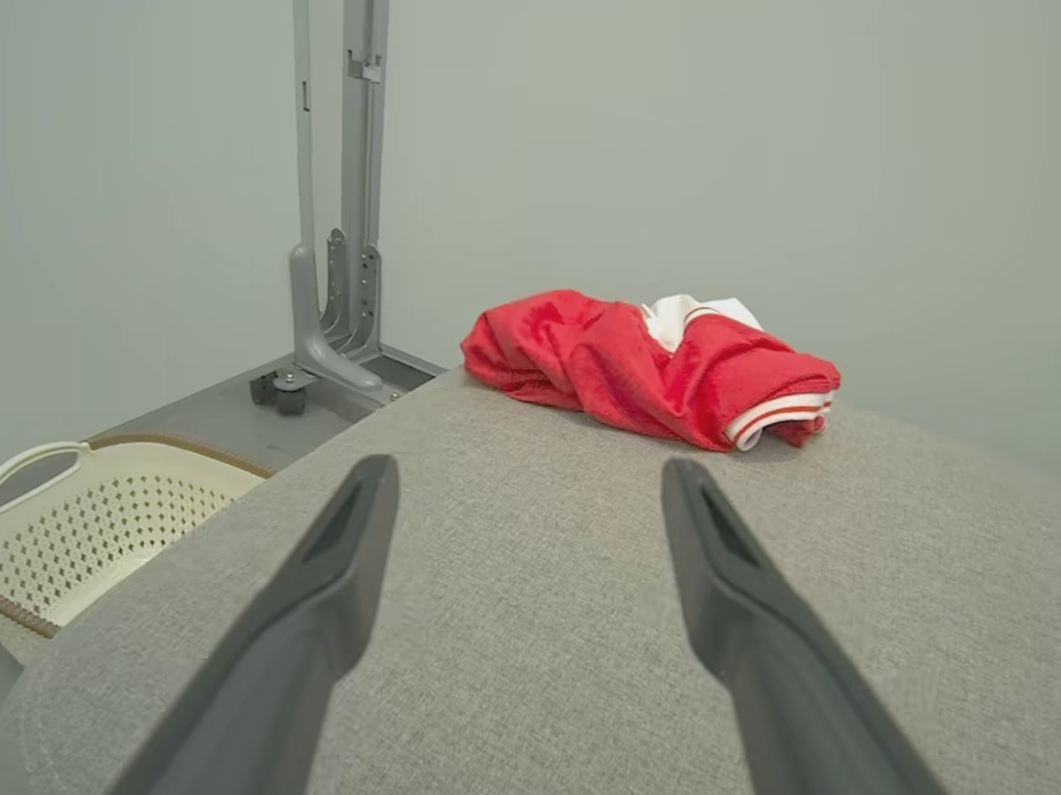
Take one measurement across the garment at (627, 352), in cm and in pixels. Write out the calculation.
True size ≈ 22.6 cm
Endpoints: (479, 316), (833, 402)
Size in the image = √((833 − 479)² + (402 − 316)²) = 364 px
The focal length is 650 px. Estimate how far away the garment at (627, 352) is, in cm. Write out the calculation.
Depth = focal length × true size ÷ size in the image = 650 × 22.6 ÷ 364 = 40.4 cm
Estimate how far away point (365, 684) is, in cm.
24.1
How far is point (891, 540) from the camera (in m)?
0.334
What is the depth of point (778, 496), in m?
0.356
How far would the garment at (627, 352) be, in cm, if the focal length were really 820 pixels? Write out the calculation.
Depth = focal length × true size ÷ size in the image = 820 × 22.6 ÷ 364 = 50.9 cm
